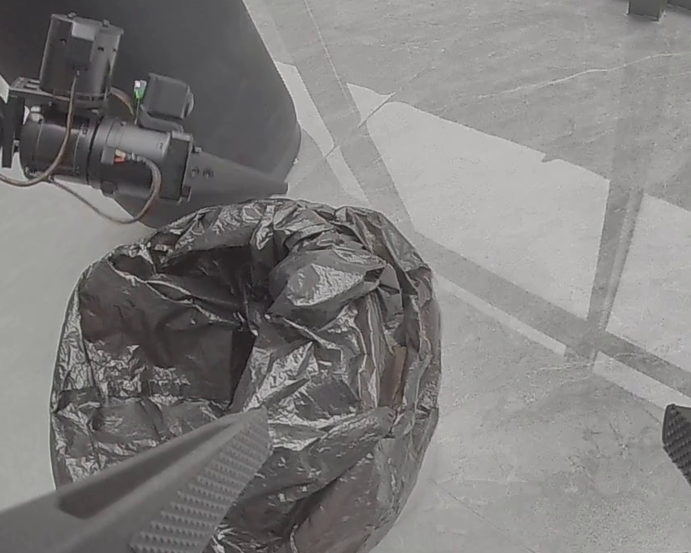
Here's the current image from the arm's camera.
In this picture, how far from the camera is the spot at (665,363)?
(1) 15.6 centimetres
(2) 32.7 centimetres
2
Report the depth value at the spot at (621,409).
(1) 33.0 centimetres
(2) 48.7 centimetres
1
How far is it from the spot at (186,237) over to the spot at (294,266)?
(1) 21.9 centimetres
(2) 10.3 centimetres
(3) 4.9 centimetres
2
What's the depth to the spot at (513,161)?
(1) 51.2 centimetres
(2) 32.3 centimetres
1
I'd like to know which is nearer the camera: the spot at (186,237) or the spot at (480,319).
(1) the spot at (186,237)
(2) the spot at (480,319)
1
